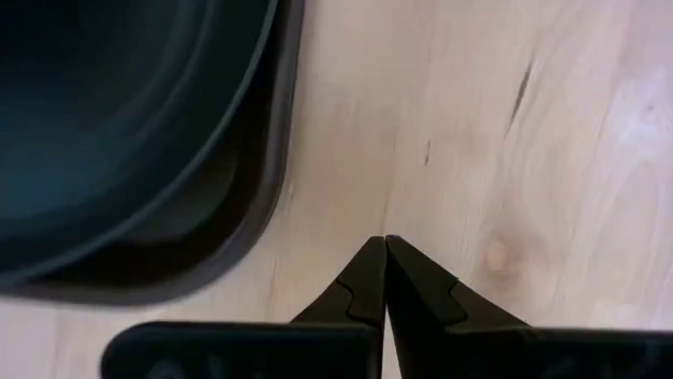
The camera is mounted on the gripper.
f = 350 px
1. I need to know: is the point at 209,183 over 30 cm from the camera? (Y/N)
N.
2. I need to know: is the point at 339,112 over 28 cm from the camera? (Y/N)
N.
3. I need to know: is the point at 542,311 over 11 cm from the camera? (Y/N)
Y.
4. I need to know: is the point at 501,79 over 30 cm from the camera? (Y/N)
N.
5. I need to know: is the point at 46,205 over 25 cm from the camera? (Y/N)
N.
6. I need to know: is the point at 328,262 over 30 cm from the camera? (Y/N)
N.
